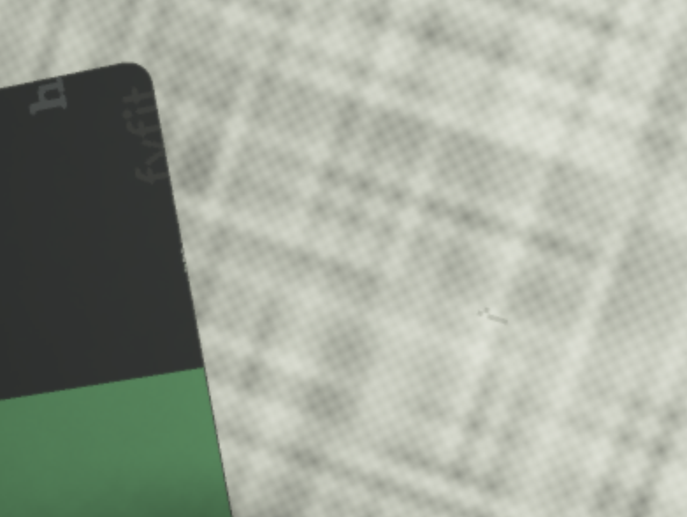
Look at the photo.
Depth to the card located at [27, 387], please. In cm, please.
11.7
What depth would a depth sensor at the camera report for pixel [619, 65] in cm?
10.6
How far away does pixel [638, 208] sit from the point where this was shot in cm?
10.7
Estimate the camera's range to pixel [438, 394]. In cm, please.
11.1
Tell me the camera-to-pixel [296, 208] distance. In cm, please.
11.2
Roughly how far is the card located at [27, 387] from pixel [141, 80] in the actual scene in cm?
4.6
